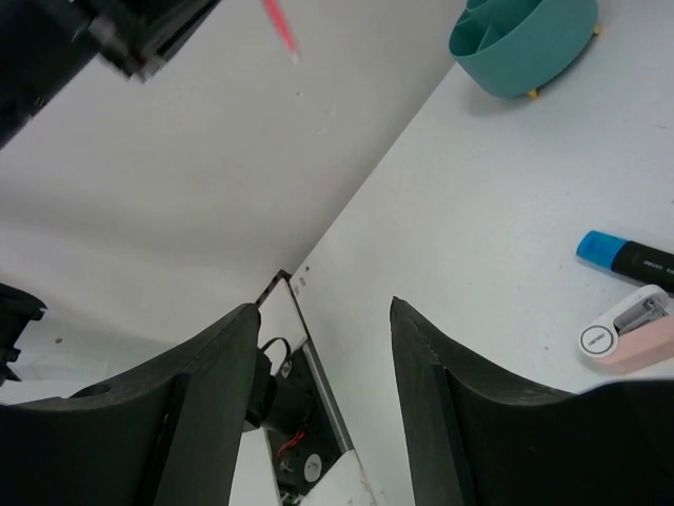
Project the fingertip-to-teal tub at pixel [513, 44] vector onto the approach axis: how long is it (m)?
0.365 metres
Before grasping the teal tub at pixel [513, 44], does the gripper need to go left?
no
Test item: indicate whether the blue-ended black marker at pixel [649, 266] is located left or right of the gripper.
right
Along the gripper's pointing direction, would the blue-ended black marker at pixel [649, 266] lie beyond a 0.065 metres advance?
yes
